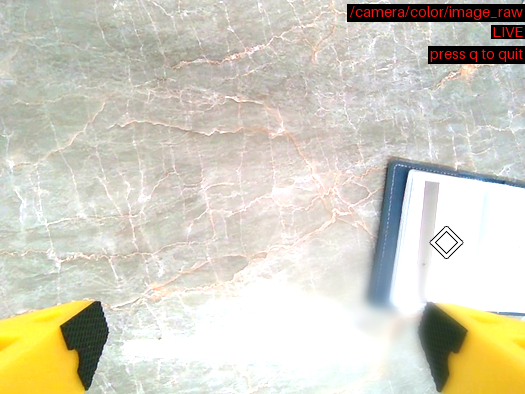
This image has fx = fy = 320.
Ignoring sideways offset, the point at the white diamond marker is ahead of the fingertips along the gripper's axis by 0.125 metres.
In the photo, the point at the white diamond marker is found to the right of the gripper.
